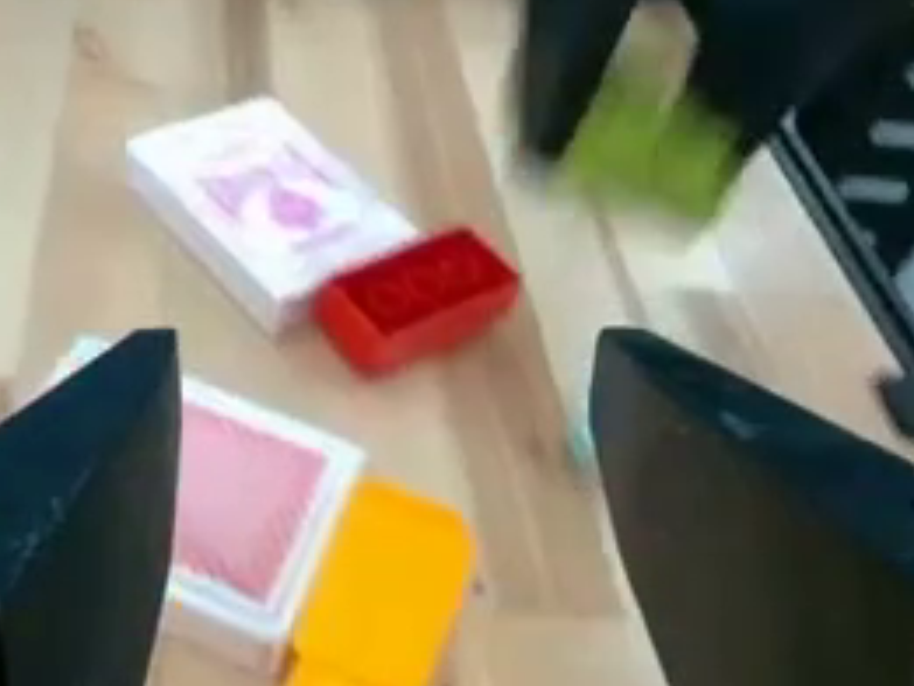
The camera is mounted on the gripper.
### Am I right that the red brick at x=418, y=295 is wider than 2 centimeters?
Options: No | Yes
Yes

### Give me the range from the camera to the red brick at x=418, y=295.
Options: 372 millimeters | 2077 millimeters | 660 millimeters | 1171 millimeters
372 millimeters

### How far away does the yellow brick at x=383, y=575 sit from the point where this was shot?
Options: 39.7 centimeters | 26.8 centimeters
26.8 centimeters

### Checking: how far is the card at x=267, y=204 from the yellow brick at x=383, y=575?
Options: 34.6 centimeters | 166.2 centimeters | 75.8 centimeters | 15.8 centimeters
15.8 centimeters

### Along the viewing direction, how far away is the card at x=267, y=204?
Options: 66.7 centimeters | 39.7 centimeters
39.7 centimeters

